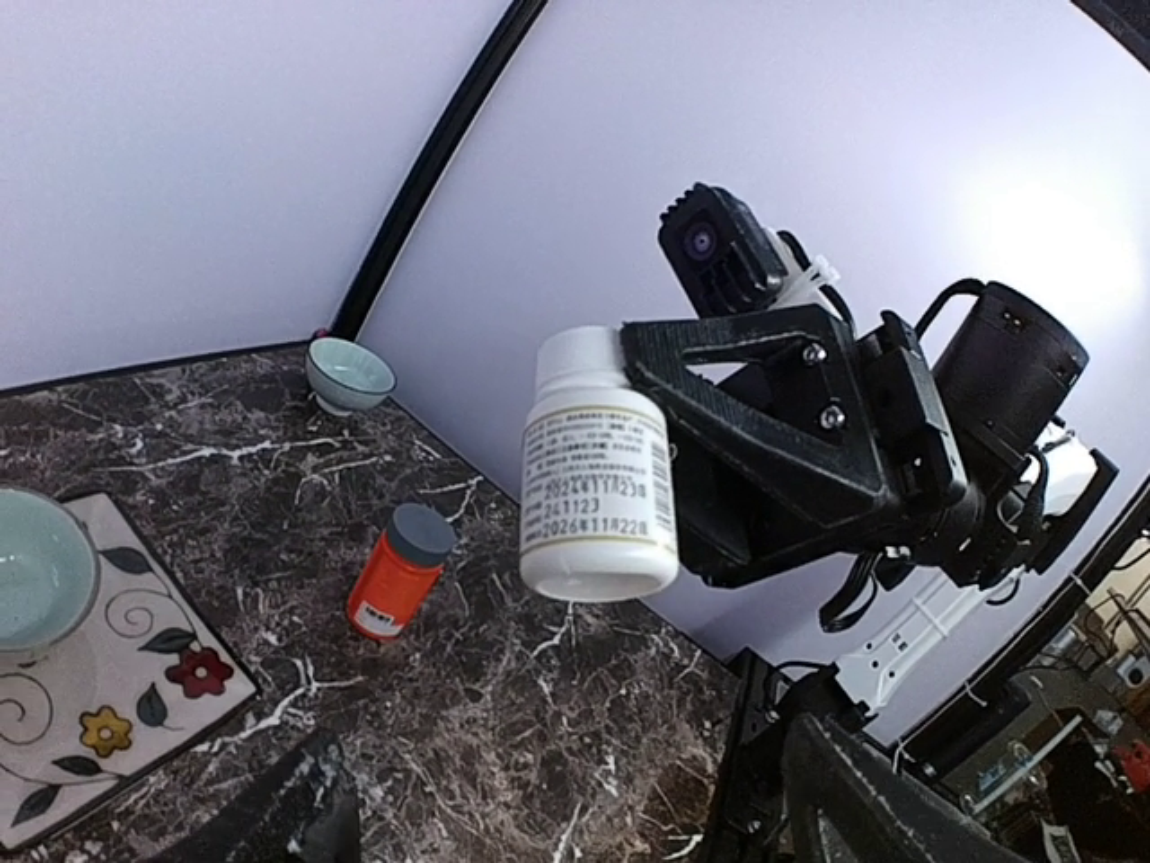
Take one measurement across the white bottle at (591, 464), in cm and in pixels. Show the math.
True size ≈ 3.1 cm
Opposite edges: (523, 464), (669, 464)
Apparent size = 669 − 523 = 146 px
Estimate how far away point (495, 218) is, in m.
0.78
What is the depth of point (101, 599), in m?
0.32
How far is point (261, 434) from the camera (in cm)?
58.2
